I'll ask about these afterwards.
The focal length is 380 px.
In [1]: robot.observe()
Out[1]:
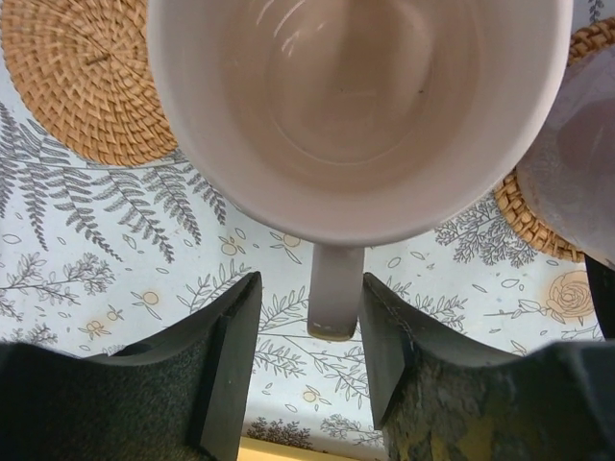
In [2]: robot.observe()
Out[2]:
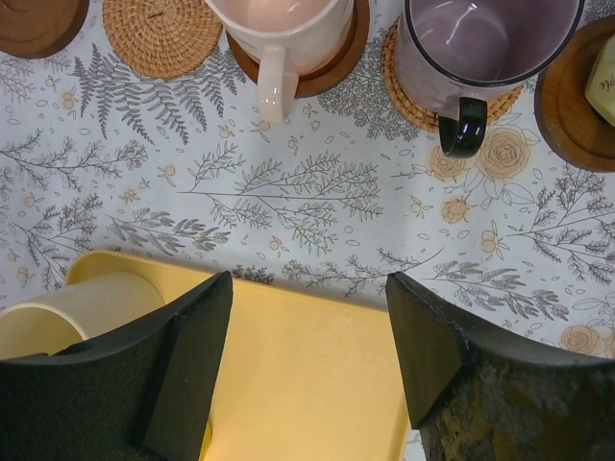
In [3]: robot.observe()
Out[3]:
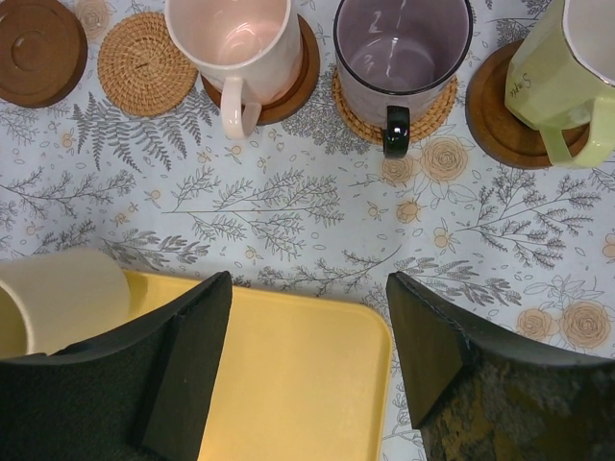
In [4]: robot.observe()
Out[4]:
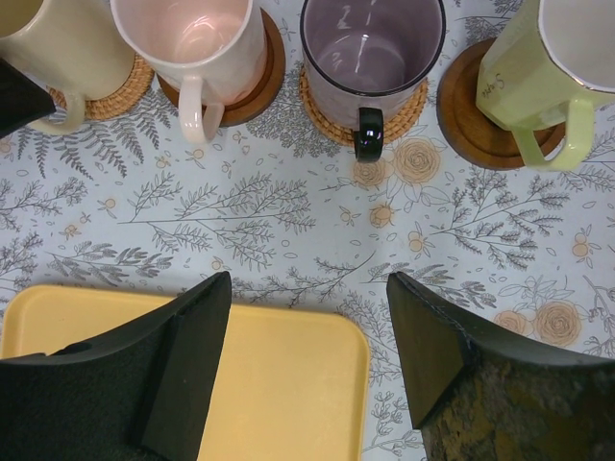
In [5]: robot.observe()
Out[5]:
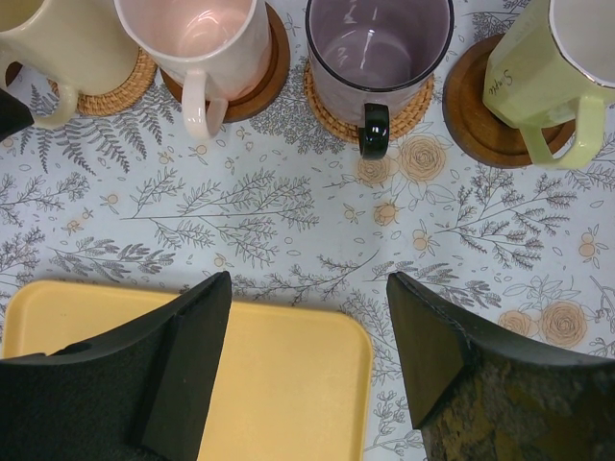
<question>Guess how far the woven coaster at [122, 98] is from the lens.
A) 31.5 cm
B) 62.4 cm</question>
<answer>A) 31.5 cm</answer>
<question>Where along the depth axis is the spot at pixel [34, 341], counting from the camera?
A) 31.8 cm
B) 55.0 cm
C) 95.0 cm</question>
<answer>A) 31.8 cm</answer>
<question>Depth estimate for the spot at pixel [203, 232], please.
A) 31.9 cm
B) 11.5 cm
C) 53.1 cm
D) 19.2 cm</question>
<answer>A) 31.9 cm</answer>
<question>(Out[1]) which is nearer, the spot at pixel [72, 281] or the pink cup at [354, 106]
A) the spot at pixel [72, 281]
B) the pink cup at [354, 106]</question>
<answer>B) the pink cup at [354, 106]</answer>
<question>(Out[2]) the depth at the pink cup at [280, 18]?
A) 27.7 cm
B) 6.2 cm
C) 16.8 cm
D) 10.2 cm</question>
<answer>A) 27.7 cm</answer>
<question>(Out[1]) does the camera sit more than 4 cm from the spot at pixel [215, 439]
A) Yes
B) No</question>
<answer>A) Yes</answer>
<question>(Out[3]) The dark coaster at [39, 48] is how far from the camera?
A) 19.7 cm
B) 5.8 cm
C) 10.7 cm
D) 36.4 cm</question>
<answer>D) 36.4 cm</answer>
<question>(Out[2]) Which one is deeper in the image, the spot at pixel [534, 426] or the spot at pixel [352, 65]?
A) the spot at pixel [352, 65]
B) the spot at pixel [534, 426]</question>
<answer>A) the spot at pixel [352, 65]</answer>
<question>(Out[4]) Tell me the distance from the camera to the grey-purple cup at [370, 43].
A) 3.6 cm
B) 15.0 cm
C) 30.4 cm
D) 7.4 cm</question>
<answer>C) 30.4 cm</answer>
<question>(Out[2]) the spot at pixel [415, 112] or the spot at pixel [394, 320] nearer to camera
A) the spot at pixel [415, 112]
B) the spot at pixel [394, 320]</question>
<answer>B) the spot at pixel [394, 320]</answer>
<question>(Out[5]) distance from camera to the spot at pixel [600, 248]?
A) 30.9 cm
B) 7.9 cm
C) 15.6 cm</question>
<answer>A) 30.9 cm</answer>
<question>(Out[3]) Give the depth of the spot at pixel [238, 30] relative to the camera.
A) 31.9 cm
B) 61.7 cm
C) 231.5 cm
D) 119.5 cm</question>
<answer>A) 31.9 cm</answer>
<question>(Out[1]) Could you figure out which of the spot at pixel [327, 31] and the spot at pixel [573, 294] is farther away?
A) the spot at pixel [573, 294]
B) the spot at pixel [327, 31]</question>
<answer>A) the spot at pixel [573, 294]</answer>
